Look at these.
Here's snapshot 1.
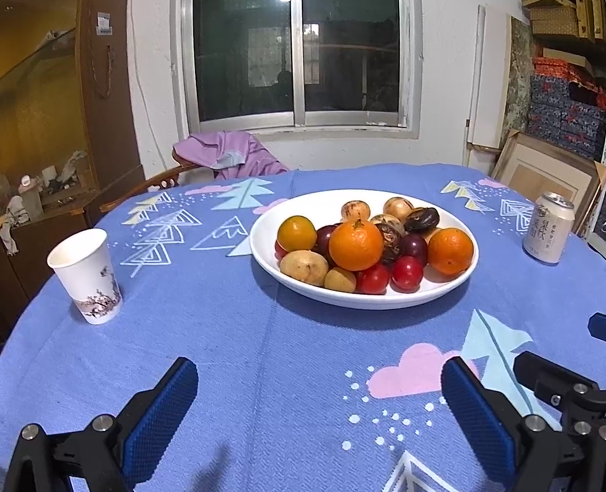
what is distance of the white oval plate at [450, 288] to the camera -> Along the camera's viewing axis, the white oval plate at [450, 288] is 23.1 cm out.
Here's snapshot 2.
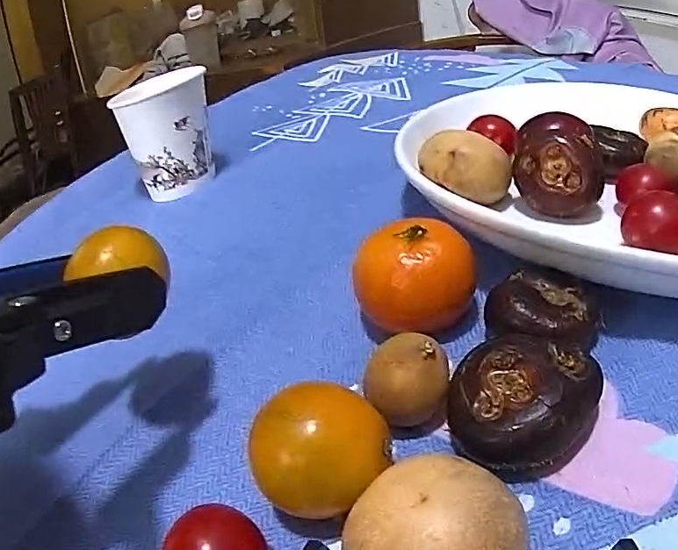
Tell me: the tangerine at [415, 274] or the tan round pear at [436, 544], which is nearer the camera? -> In the comparison between the tangerine at [415, 274] and the tan round pear at [436, 544], the closer to the camera is the tan round pear.
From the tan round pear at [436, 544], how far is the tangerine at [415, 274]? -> Between the tan round pear at [436, 544] and the tangerine at [415, 274], the distance is 9.7 cm.
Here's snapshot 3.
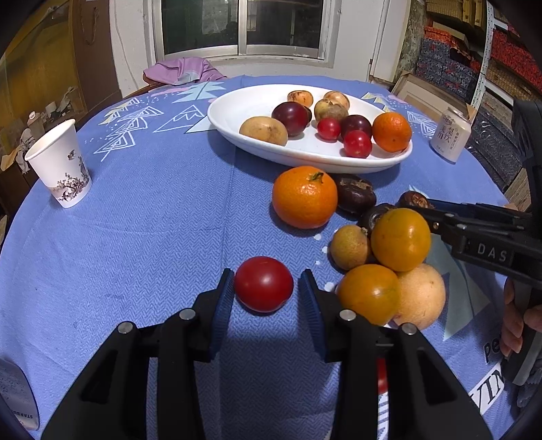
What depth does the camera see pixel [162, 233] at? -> Along the camera's viewing axis, pixel [162, 233] is 14.4 cm out.
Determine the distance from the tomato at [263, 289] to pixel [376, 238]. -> The tomato at [263, 289] and pixel [376, 238] are 6.8 cm apart.
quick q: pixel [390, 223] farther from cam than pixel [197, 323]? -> Yes
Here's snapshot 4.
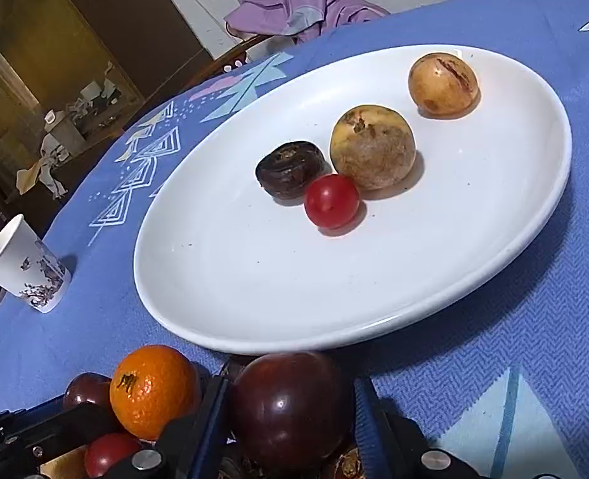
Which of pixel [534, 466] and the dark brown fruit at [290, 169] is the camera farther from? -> Checking pixel [534, 466] against the dark brown fruit at [290, 169], the farther from the camera turns out to be the dark brown fruit at [290, 169].
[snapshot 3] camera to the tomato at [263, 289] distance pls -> The depth at the tomato at [263, 289] is 9.9 cm.
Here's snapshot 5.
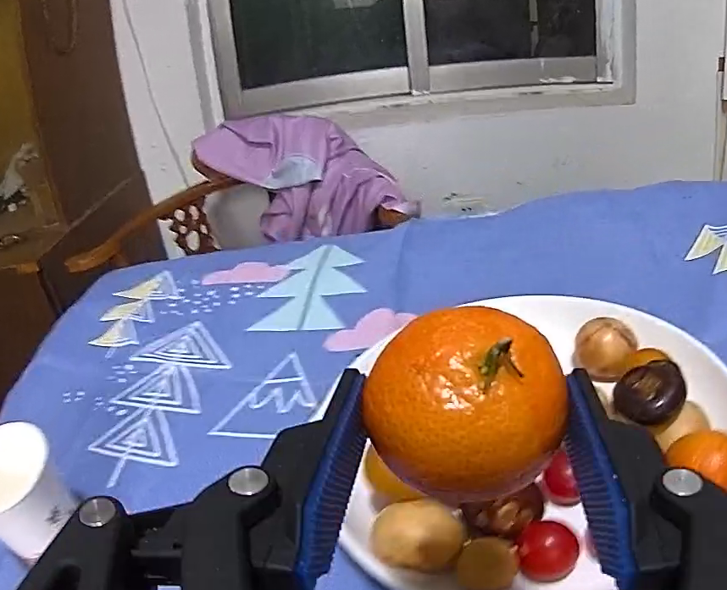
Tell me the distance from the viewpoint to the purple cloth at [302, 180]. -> The camera sees the purple cloth at [302, 180] at a depth of 105.0 cm.
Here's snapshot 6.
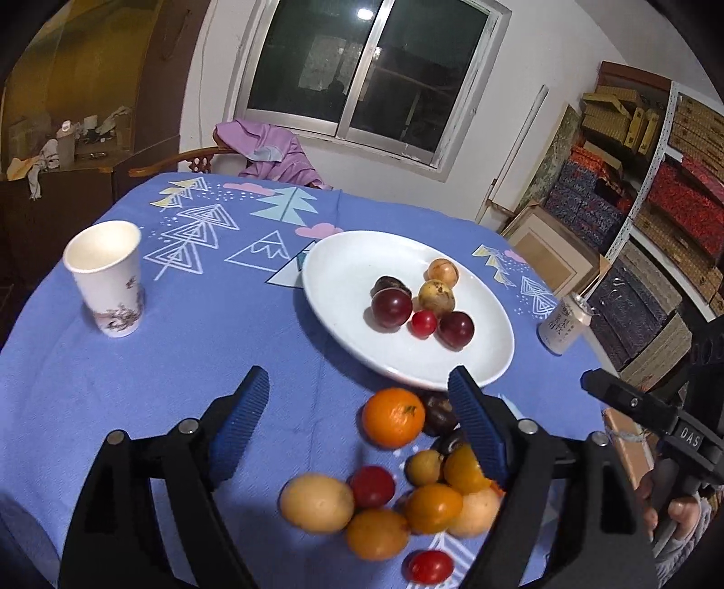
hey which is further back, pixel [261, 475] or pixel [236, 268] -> Between pixel [261, 475] and pixel [236, 268], the object deeper in the scene is pixel [236, 268].
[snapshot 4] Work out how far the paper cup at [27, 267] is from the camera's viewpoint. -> The z-distance from the camera to the paper cup at [27, 267] is 30.0 cm.
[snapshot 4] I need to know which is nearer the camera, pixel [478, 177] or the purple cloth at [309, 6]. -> Of pixel [478, 177] and the purple cloth at [309, 6], nearest the camera position is pixel [478, 177].
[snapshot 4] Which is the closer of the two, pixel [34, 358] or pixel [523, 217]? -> Between pixel [34, 358] and pixel [523, 217], the one closer to the camera is pixel [523, 217].
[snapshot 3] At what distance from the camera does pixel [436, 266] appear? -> The distance from the camera to pixel [436, 266] is 13.6 cm.
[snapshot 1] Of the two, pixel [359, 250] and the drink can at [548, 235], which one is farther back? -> In terms of distance to the camera, between pixel [359, 250] and the drink can at [548, 235] the larger belongs to the drink can at [548, 235].
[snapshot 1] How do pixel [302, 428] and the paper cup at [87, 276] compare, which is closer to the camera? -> Comparing pixel [302, 428] and the paper cup at [87, 276], the smaller distance from the camera belongs to pixel [302, 428].
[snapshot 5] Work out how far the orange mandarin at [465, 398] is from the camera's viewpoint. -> The orange mandarin at [465, 398] has a depth from the camera of 9.9 cm.
